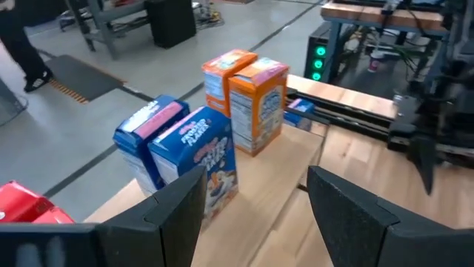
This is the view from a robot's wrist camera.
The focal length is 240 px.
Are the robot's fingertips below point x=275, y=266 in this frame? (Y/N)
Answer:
N.
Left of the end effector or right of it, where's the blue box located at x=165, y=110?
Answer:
Left.
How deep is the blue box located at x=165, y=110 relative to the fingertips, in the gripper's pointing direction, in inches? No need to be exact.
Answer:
Approx. 5 in.
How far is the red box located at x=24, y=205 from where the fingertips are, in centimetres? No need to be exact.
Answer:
Approx. 18 cm.
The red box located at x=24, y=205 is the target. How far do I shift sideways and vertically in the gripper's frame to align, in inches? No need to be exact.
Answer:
7 in to the left, 2 in down.
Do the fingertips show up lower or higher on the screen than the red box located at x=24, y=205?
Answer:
Higher.
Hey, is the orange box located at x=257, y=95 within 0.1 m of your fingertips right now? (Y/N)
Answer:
N.
